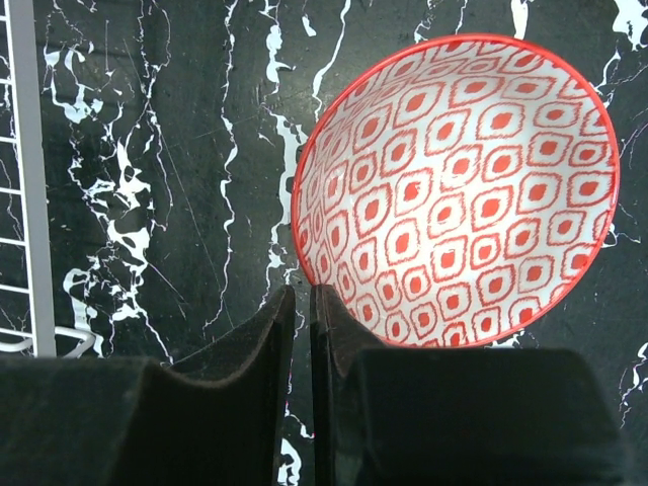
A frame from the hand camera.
Distance of pixel (311, 466) from the lens?
A) 0.177 m
B) 0.067 m
C) 0.287 m
D) 0.109 m
Answer: C)
Tell me how far into the scene pixel (591, 270) sits, measured from the camera.
A) 0.235 m
B) 0.365 m
Answer: A)
How much more remote from the camera is pixel (111, 16) than pixel (511, 76)?
A) 0.076 m
B) 0.019 m
C) 0.009 m
D) 0.038 m
Answer: A)
Work out how far pixel (36, 101) is from the camera's viewpoint.
A) 0.045 m
B) 0.374 m
C) 0.091 m
D) 0.184 m
Answer: D)
